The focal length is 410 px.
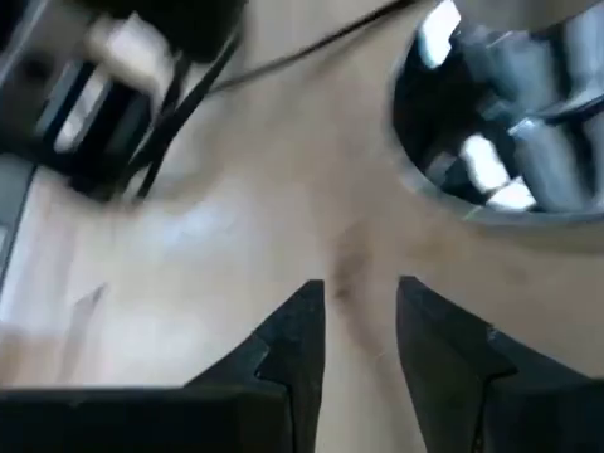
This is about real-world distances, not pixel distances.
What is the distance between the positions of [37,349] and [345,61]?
243 mm

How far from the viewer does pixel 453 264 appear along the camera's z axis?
0.374 feet

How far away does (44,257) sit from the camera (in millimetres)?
305

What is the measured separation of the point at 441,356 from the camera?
0.236 feet

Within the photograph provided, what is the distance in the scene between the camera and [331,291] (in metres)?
0.14

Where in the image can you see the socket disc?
(576,140)

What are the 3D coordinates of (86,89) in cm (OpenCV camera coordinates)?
(-5.6, -3.6, 10.9)

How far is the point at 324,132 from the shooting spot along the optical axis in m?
0.17

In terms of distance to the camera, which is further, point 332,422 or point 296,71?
point 296,71

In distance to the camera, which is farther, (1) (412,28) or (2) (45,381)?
(2) (45,381)

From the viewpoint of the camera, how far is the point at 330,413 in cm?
11.9

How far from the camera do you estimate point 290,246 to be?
15.6 centimetres

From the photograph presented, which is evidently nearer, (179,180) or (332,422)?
(332,422)

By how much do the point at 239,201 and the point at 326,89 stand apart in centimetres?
6.3

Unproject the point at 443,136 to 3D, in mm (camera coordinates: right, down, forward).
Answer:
(47, -30, 133)

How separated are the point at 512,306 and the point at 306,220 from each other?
7.9 centimetres

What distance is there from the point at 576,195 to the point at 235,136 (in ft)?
0.51

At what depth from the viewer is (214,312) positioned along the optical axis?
6.57 inches
